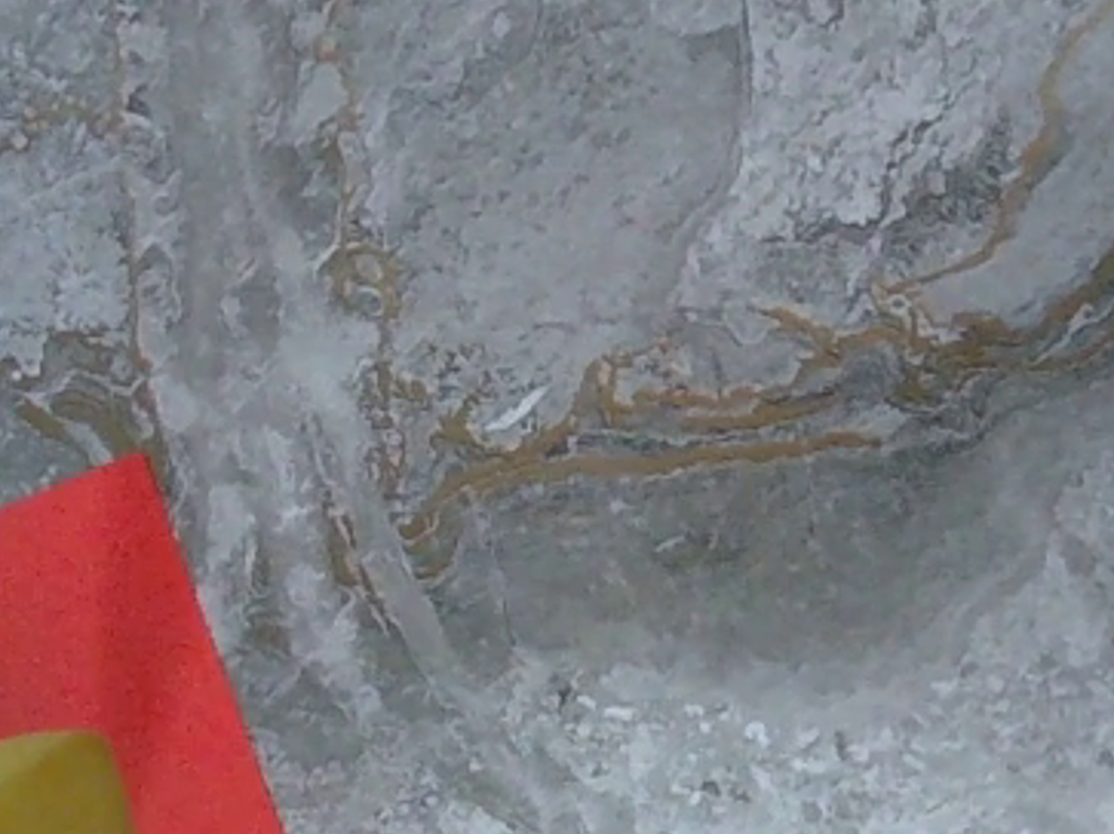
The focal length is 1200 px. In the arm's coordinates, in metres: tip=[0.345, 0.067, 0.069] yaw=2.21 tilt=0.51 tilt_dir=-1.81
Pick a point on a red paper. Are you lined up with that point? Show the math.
Red paper: pixel (62, 642)
Going straight down, the gripper lands at: (867, 601)
Offset right in the image ≈ -0.126 m
Offset up in the image ≈ -0.016 m
Image right, in the arm's axes = (cos(yaw), sin(yaw)) = (cos(2.21), sin(2.21)) = (-0.597, 0.803)
Image up, in the arm's axes = (-sin(yaw), cos(yaw)) = (-0.803, -0.597)
Move = offset right * image right + offset up * image up = -0.126 * (-0.597, 0.803) + (-0.016) * (-0.803, -0.597) = (0.088, -0.092) m
New position = tip + move = (0.345, 0.067) + (0.088, -0.092) = (0.433, -0.025) m
Distance to move = sqrt(0.088^2 + (-0.092)^2) = 0.127 m
Lined up (within 0.02 m)? 0.127 >= 0.02, so no
